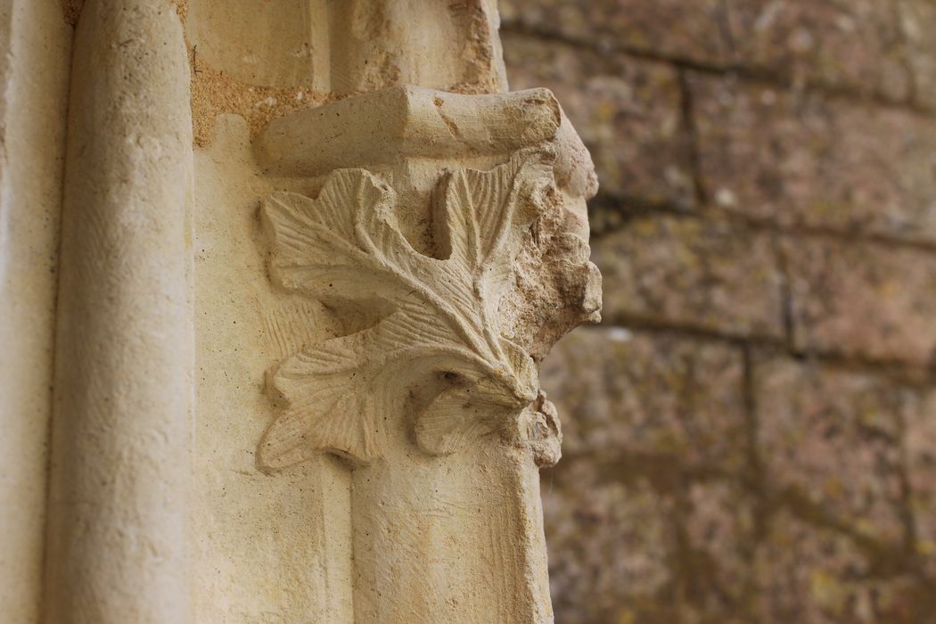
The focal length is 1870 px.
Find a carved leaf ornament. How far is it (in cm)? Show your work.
Pixel: (411, 313)
Edges: (282, 467), (518, 152)
Size in pixels = sqrt((518 - 282)**2 + (467 - 152)**2) = 394 px
Real size ~ 17.9 cm
Distance from the camera = focal length * real size / size in pixels = 1870 * 17.9 / 394 = 85.0 cm
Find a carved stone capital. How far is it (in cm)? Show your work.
Pixel: (427, 269)
Edges: (381, 455), (469, 95)
Size in pixels = sqrt((469 - 381)**2 + (455 - 95)**2) = 371 px
Real size ~ 17.1 cm
Distance from the camera = focal length * real size / size in pixels = 1870 * 17.1 / 371 = 86.2 cm
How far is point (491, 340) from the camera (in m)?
0.839
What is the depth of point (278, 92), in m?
0.914
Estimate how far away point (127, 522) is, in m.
0.752
